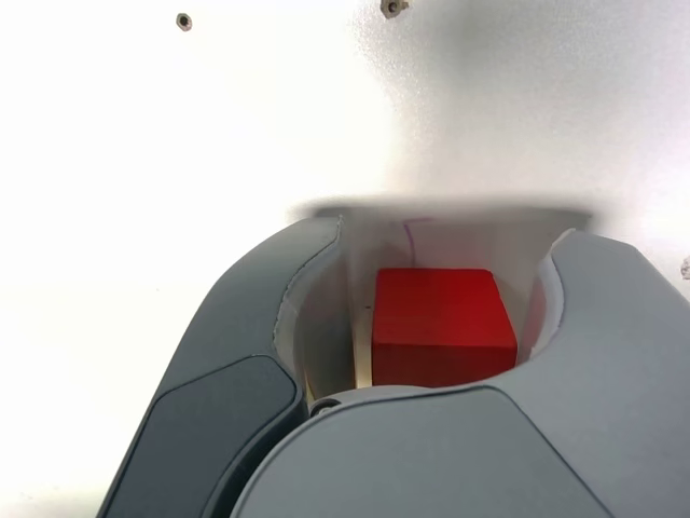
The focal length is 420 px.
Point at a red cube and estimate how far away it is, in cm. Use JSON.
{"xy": [442, 334], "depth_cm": 11.4}
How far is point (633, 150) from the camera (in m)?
0.123
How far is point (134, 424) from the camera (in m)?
0.212
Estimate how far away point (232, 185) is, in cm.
14.2
